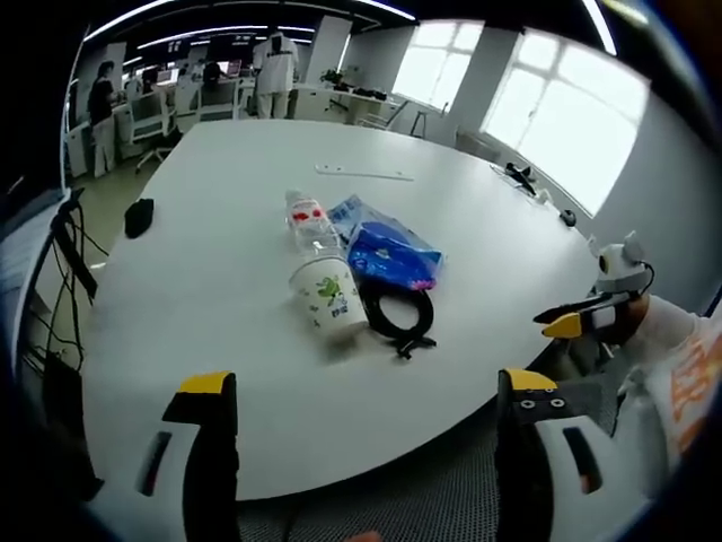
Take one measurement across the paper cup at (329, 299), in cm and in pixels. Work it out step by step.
True size ≈ 6.1 cm
Endpoints: (303, 311), (356, 287)
Size in the image = sqrt((356 - 303)^2 + (311 - 287)^2) = 58 px
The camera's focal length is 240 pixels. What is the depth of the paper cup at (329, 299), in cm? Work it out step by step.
Depth = focal length * true size / size in the image = 240 * 6.1 / 58 = 25.2 cm
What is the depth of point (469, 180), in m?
0.89
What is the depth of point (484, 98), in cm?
215.9
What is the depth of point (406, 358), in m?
0.26
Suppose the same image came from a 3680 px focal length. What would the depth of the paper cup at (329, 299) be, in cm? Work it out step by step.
Depth = focal length * true size / size in the image = 3680 * 6.1 / 58 = 387.0 cm
